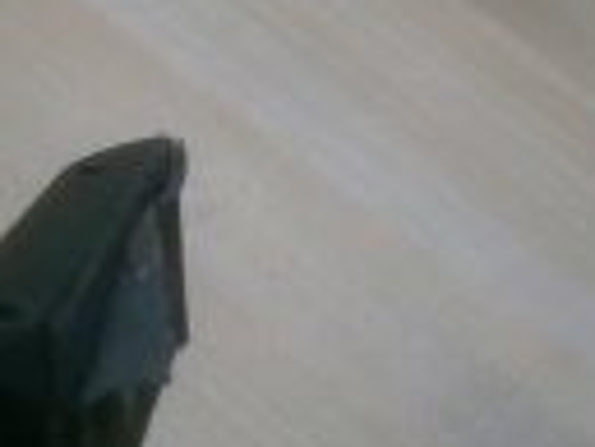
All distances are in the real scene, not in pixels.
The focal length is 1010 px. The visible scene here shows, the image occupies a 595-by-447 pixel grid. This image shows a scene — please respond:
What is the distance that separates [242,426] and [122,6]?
8.5 cm

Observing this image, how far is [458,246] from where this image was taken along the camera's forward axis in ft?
0.532

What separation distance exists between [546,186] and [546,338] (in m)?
0.027

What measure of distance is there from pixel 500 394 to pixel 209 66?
78 mm

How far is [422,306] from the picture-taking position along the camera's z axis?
0.520 ft

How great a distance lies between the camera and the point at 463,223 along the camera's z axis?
0.164m

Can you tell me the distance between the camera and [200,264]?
0.166 metres

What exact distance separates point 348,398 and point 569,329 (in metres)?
0.036

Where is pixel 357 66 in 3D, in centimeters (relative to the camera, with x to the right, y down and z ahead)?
(1.1, -2.9, 18.0)

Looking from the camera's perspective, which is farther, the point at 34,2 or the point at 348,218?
the point at 34,2

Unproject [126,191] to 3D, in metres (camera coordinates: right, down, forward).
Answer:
(-0.014, -0.003, 0.088)

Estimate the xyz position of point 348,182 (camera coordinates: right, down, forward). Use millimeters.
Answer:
(9, -7, 170)

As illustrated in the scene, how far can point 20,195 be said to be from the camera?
0.574 ft

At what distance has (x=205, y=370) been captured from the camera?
0.158m

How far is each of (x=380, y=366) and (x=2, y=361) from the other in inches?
3.64

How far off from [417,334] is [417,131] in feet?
0.121

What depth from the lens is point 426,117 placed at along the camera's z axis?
0.570 feet

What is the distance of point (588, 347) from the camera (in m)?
0.152

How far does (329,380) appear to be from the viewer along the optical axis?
0.155 metres
